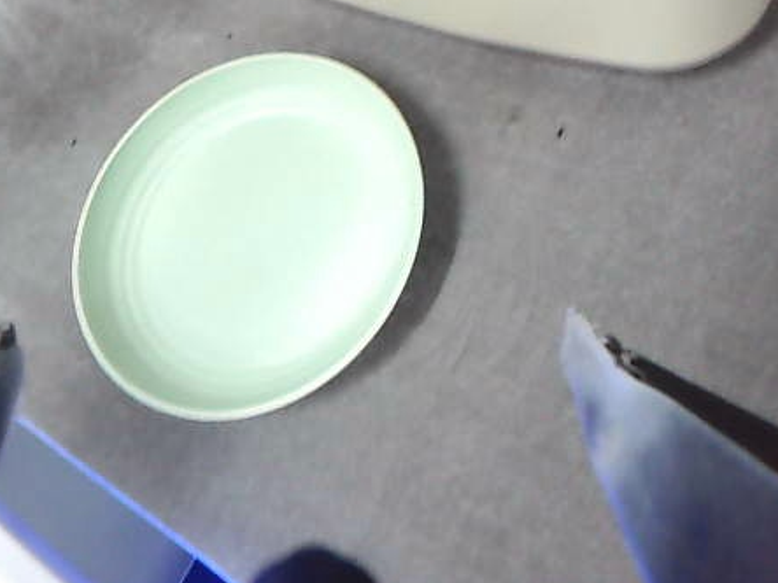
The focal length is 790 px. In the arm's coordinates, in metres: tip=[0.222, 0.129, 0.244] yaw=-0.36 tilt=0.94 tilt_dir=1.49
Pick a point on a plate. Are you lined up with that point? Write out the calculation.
Plate: at (249, 235)
Going straight down, the gripper lands at: (494, 523)
Offset right in the image ≈ -0.111 m
Offset up in the image ≈ 0.145 m
Image right, in the arm's axes = (cos(yaw), sin(yaw)) = (cos(-0.36), sin(-0.36)) = (0.936, -0.352)
Image up, in the arm's axes = (-sin(yaw), cos(yaw)) = (0.352, 0.936)
Move = offset right * image right + offset up * image up = -0.111 * (0.936, -0.352) + 0.145 * (0.352, 0.936) = (-0.053, 0.175) m
Goal = tip + move = (0.222, 0.129) + (-0.053, 0.175) = (0.169, 0.304) m
Length of the move = sqrt((-0.053)^2 + 0.175^2) = 0.183 m
Lined up (within 0.02 m)? 0.183 >= 0.02, so no
